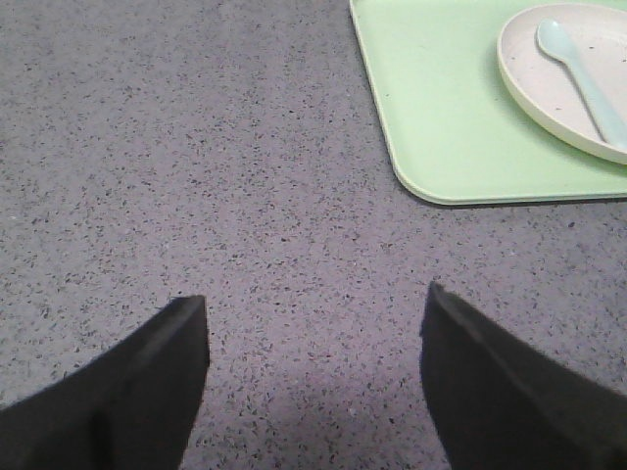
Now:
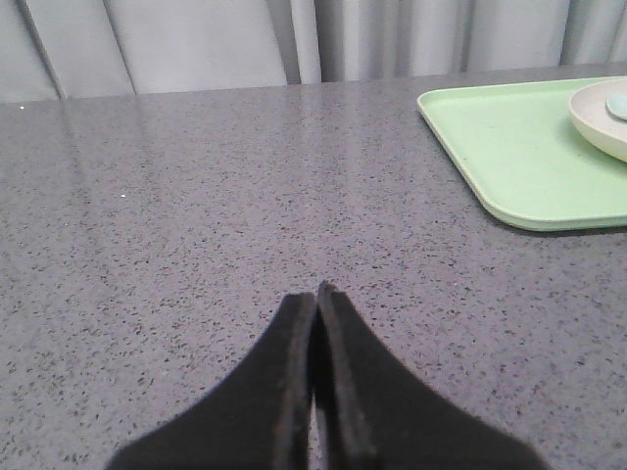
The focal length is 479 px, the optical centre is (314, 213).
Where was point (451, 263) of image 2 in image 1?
[354, 238]
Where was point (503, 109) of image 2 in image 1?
[437, 17]
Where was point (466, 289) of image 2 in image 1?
[364, 270]
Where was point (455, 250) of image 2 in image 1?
[360, 220]
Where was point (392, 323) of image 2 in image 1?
[293, 309]
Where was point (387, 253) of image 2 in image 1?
[297, 221]
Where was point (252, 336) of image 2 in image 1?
hidden
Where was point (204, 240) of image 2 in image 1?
[108, 193]
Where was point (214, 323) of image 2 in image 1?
[123, 306]
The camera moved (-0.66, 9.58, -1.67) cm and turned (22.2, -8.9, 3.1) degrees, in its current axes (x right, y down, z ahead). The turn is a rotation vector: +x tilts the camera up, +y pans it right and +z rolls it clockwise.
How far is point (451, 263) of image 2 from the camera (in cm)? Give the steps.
Same point in image 1: (354, 238)
Lens distortion: small
Without the rotation = (354, 238) rotated by (-22.2, 8.9, -3.1) degrees = (447, 437)
Disparity in y = 437 - 263 = 174 px
Pixels from centre = 437 - 213 = 224 px
Depth = (focal length * move down - pixels from centre * move ahead) / disparity = (479 * 9.58 - 224 * (-1.67)) / 174 = (4588.82 - (-374.08)) / 174 = 4962.9 / 174 = 28.5 cm
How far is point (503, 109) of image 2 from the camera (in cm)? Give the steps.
Same point in image 1: (437, 17)
Lens distortion: small
Without the rotation = (437, 17) rotated by (-22.2, 8.9, -3.1) degrees = (502, 200)
Disparity in y = 200 - 109 = 91 px
Pixels from centre = 200 - 213 = -13 px
Depth = (focal length * move down - pixels from centre * move ahead) / disparity = (479 * 9.58 - (-13) * (-1.67)) / 91 = (4588.82 - 21.71) / 91 = 4567.11 / 91 = 50.2 cm
